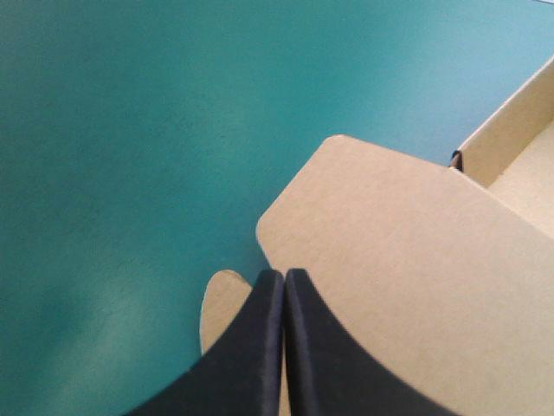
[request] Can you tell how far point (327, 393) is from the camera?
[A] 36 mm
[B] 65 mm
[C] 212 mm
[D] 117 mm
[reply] [B]
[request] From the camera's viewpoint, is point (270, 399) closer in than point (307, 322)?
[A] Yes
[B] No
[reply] [A]
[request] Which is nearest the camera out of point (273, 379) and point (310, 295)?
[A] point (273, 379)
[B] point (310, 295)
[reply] [A]
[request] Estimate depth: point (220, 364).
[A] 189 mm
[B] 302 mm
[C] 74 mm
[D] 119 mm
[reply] [C]
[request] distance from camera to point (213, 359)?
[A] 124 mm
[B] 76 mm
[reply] [B]
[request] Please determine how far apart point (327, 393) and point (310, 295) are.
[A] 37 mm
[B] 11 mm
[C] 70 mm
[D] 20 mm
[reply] [A]
